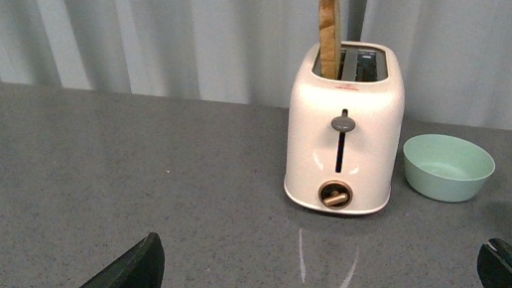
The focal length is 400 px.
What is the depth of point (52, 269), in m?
0.407
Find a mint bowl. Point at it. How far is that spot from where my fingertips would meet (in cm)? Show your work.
Where the fingertips would meet: pixel (317, 250), depth: about 10.2 cm
Mint bowl: pixel (447, 167), depth: about 59.3 cm
Ahead = object depth - fingertip depth = 59.3 - 10.2 = 49.1 cm
Right of the fingertips: about 23.8 cm
Down from the fingertips: about -2.0 cm
Total distance = sqrt(ahead^2 + right^2 + down^2) = sqrt(49.1^2 + 23.8^2 + (-2.0)^2) = 54.6 cm
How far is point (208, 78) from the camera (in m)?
0.766
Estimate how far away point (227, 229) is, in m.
0.464
